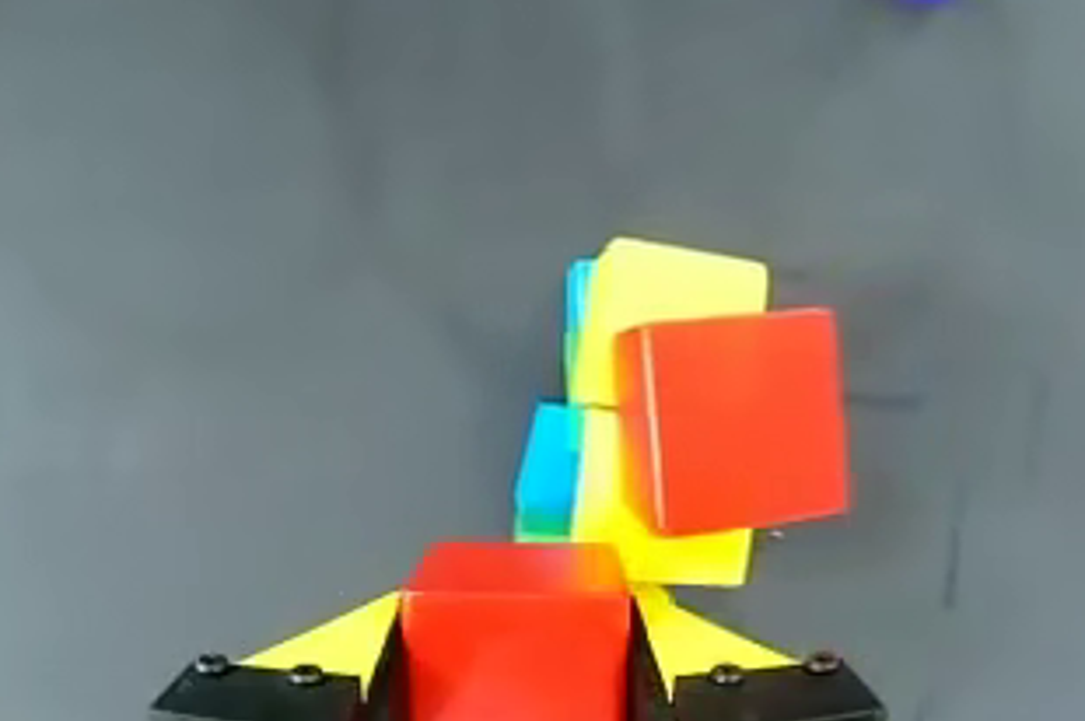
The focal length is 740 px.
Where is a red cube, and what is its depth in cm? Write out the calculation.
Location: (736, 428)
Edge pixels: (724, 318), (739, 527)
Span in pixels = sqrt((739 - 724)^2 + (527 - 318)^2) = 210 px
Physical span: about 3.0 cm
Depth = focal length * physical span / span in pixels = 740 * 3.0 / 210 = 10.6 cm
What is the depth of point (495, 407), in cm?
21.6
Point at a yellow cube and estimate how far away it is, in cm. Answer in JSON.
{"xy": [642, 281], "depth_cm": 13.0}
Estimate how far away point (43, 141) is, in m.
0.212
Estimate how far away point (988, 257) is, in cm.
23.0
